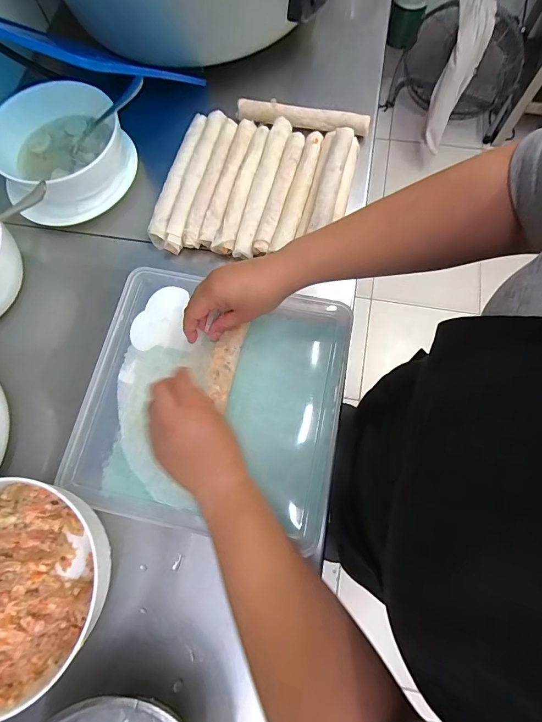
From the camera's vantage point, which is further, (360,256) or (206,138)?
(206,138)

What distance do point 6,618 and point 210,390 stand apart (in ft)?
0.918

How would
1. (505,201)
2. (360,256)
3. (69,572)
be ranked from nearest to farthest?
1. (505,201)
2. (360,256)
3. (69,572)

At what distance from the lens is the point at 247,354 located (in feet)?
1.478

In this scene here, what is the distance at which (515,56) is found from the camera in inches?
49.66

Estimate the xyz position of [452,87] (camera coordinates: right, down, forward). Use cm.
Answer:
(67.2, -101.2, 133.2)

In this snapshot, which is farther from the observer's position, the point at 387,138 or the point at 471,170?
the point at 387,138

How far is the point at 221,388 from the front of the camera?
411mm

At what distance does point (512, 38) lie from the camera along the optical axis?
1.240m

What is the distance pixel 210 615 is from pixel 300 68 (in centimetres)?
79.6

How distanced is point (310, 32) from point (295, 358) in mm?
527

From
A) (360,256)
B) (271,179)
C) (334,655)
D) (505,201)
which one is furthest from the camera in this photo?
(271,179)

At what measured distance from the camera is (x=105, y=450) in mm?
419

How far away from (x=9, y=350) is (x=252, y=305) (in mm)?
342

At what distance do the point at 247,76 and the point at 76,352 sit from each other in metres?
0.527

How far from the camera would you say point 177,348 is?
1.479ft

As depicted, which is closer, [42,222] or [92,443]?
[92,443]

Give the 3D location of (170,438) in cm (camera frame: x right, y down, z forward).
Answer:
(-9.1, 7.0, 32.4)

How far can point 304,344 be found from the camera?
0.454 m

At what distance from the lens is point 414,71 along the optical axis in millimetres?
1586

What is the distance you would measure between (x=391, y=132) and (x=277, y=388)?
1.646m

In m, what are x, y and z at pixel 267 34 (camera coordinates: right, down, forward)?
(-0.005, -0.499, 0.549)

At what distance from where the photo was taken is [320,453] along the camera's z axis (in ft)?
1.358
